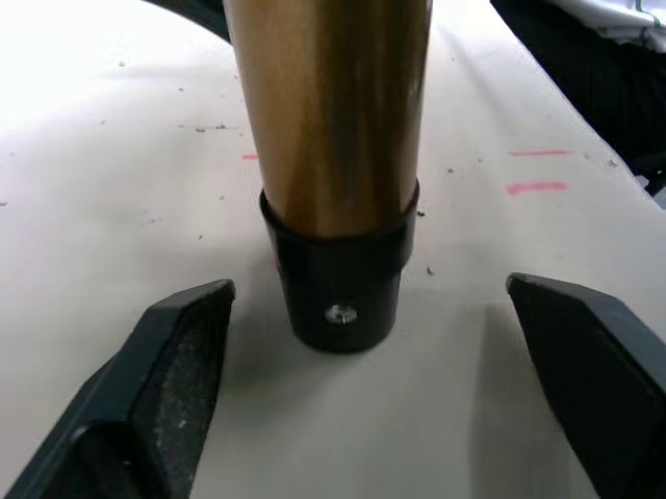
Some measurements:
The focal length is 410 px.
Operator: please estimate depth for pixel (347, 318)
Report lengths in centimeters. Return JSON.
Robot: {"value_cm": 9.1}
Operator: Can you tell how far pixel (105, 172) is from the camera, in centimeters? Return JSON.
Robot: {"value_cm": 15.5}
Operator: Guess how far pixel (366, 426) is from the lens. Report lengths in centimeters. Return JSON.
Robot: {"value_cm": 8.8}
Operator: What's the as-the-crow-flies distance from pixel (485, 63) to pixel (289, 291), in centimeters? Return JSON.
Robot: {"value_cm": 18.5}
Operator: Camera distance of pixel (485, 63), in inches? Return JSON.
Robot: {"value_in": 8.4}
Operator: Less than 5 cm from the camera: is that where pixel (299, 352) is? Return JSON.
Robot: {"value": false}
